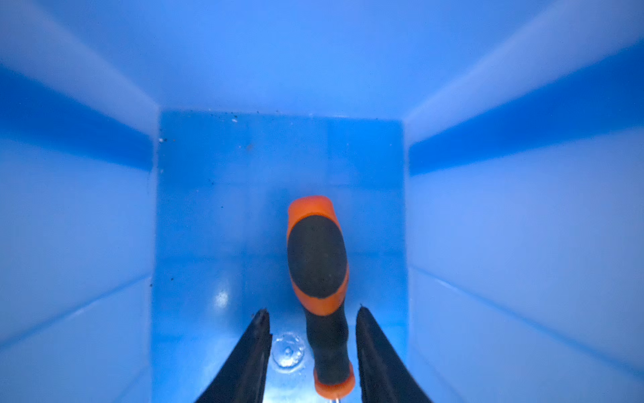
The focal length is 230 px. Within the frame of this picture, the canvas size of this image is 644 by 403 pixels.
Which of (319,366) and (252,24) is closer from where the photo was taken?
(252,24)

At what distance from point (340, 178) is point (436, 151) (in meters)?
0.046

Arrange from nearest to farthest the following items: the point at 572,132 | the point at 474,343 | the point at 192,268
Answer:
1. the point at 572,132
2. the point at 474,343
3. the point at 192,268

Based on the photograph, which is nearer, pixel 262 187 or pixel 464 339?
pixel 464 339

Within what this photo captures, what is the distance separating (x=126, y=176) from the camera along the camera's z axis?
0.087 meters

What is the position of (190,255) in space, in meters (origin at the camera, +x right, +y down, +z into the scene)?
(-0.060, 0.027, 0.109)

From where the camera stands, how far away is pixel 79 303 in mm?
67

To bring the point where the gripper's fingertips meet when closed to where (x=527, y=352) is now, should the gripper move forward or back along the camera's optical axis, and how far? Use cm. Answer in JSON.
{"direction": "back", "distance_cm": 3.1}

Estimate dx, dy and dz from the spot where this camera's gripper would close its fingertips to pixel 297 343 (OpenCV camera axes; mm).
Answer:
(-8, 19, 20)

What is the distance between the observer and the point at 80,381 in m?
0.067

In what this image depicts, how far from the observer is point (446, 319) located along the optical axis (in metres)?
0.094

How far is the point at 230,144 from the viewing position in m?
0.113

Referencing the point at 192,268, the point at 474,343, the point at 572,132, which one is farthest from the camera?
the point at 192,268

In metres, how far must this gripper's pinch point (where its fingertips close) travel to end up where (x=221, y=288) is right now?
0.048

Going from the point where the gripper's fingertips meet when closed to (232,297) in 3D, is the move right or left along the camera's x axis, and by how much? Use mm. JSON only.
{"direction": "left", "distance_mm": 39}

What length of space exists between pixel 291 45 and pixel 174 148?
0.249 ft

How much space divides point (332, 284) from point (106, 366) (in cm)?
8.1

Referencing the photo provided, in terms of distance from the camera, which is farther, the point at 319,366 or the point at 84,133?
the point at 319,366

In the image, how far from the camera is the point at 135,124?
92 millimetres

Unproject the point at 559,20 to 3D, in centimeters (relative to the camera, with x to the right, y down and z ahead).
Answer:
(5.9, -3.9, 5.4)

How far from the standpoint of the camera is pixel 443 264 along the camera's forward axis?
0.315 ft

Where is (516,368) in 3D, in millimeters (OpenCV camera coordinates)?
(59, 48, 66)

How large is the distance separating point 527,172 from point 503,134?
0.045 feet

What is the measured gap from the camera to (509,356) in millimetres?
68

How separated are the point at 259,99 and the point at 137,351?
11.1 centimetres

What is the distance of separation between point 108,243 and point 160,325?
1.95 inches

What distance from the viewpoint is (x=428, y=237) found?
10.6 cm
